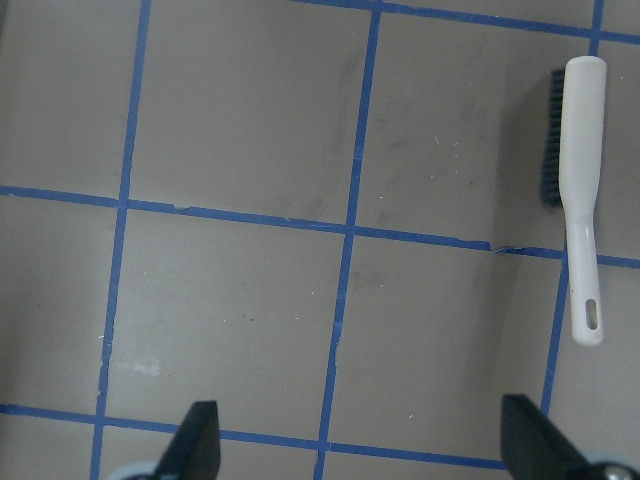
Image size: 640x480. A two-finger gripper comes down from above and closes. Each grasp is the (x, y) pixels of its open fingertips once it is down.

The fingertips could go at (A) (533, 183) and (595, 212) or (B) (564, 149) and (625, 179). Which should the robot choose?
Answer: A

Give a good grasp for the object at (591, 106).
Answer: [[529, 193], [606, 196]]

